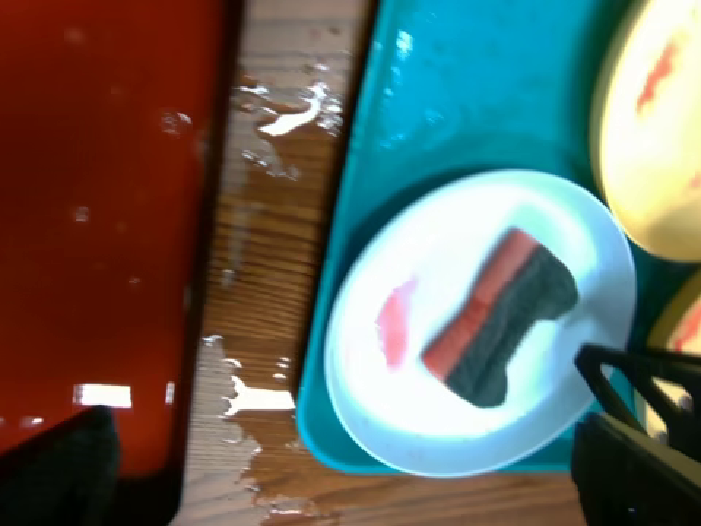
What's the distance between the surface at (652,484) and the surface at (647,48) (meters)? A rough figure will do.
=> 0.23m
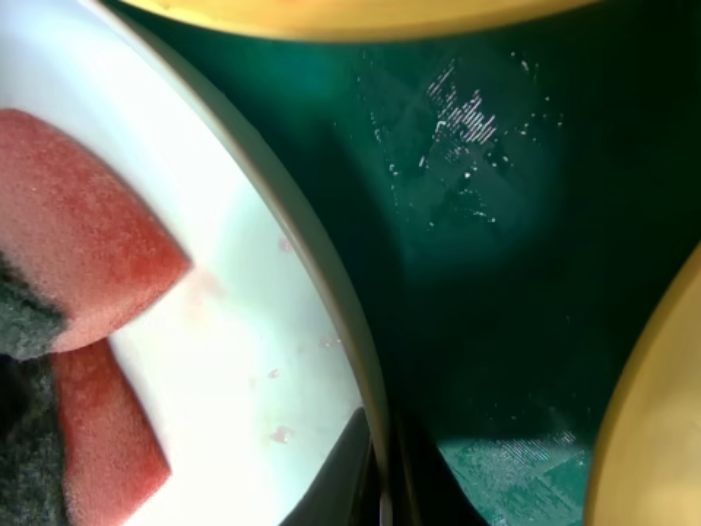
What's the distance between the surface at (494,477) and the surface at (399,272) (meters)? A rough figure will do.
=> 0.05m
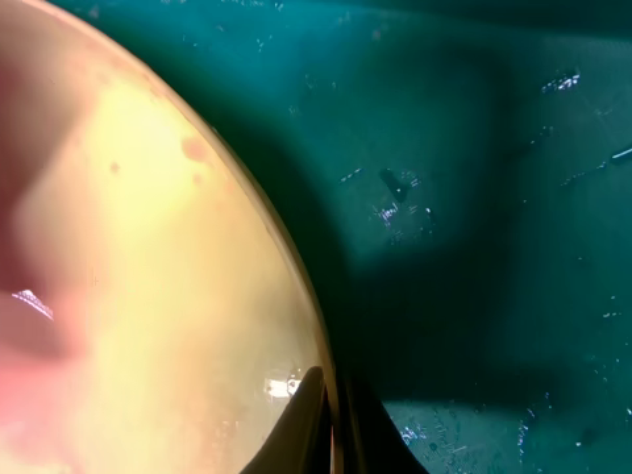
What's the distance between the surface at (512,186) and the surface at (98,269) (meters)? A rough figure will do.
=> 0.10m
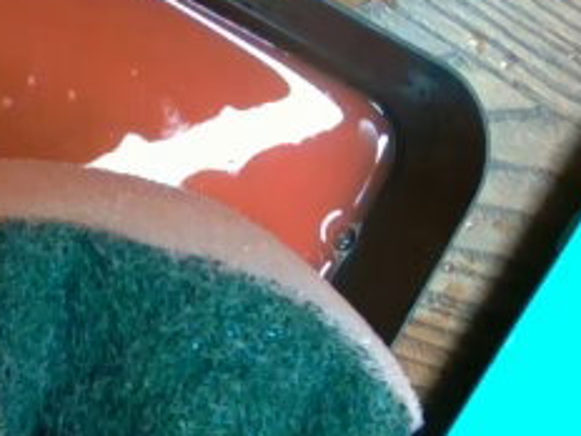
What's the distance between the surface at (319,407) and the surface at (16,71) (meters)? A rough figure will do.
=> 0.16m
